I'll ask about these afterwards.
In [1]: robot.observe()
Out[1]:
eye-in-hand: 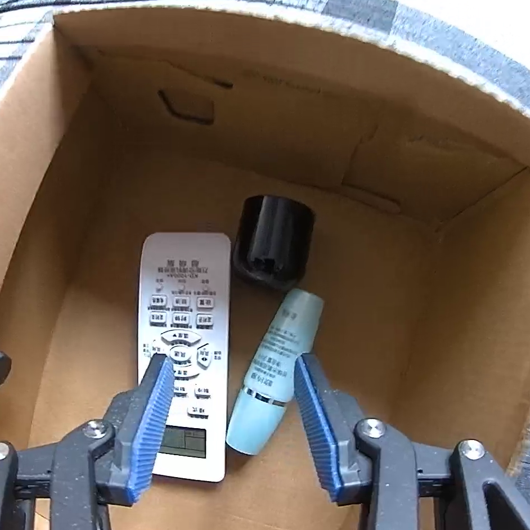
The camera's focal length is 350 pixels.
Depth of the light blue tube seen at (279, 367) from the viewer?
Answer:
16 centimetres
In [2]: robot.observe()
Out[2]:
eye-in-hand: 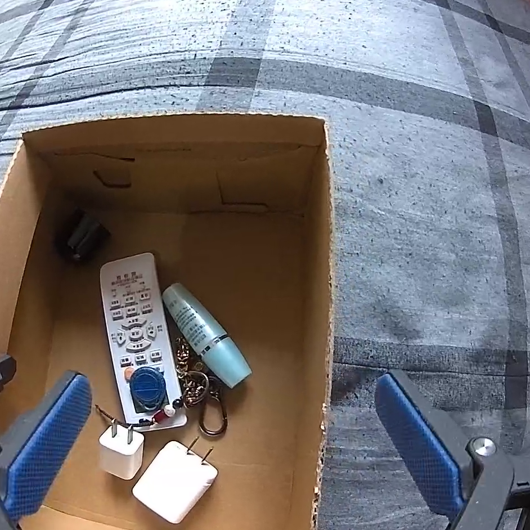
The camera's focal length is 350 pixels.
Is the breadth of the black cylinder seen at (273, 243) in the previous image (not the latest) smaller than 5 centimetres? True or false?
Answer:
True
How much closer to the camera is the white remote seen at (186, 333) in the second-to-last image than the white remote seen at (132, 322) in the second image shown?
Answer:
8 centimetres
